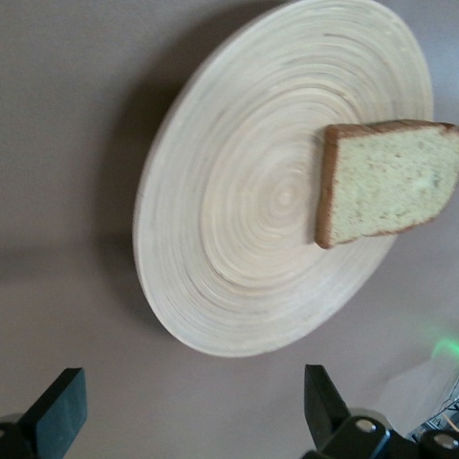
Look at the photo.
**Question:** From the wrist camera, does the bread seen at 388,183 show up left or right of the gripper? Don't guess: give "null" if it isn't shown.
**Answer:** right

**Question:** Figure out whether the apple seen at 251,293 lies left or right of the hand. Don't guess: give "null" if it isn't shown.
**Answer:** null

